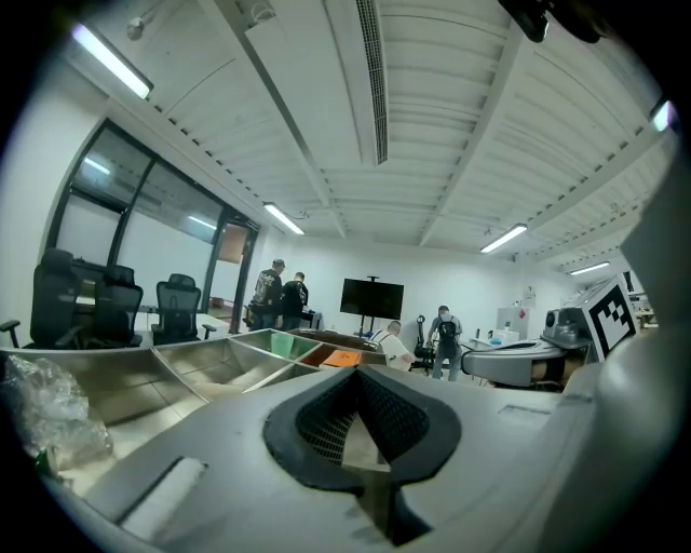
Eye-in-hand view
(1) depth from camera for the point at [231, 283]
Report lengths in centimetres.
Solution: The point at [231, 283] sits about 306.4 cm away.
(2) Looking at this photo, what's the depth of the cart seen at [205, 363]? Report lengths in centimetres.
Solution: Roughly 29.7 cm from the viewpoint.
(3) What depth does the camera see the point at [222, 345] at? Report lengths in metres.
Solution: Somewhere near 0.356 m.
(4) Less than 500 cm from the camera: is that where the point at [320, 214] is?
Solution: Yes.
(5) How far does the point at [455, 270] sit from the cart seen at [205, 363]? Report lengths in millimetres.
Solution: It's about 4199 mm.
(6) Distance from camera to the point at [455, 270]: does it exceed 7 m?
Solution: No.
